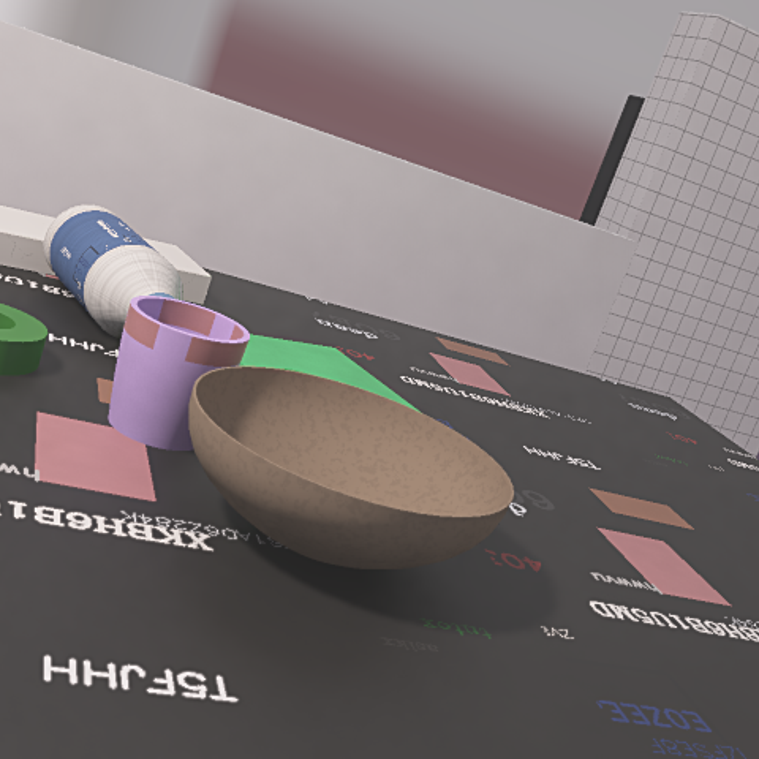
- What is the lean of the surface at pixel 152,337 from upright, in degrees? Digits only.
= 2
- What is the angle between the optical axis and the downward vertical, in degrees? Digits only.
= 75
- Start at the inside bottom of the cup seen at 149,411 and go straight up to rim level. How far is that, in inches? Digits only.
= 2
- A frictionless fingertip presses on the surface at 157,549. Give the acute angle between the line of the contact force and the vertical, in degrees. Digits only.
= 0
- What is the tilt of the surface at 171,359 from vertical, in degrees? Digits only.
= 4
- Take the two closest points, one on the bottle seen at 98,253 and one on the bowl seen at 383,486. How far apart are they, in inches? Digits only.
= 5
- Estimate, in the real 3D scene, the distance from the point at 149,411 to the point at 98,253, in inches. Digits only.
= 7
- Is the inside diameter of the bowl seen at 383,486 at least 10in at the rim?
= Nope.
